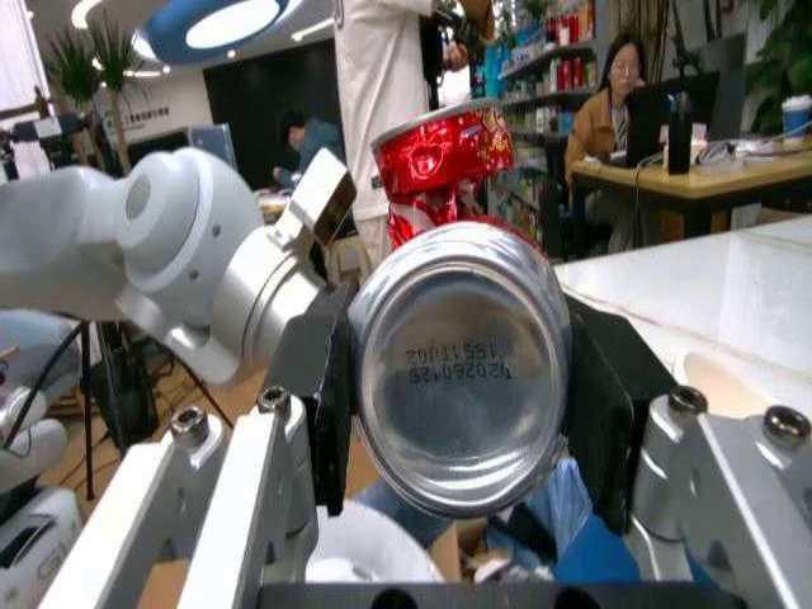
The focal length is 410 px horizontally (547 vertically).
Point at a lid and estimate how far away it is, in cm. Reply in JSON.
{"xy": [461, 320], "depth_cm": 10.8}
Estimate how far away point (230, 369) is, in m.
0.264
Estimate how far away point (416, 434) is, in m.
0.114
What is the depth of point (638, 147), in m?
1.708
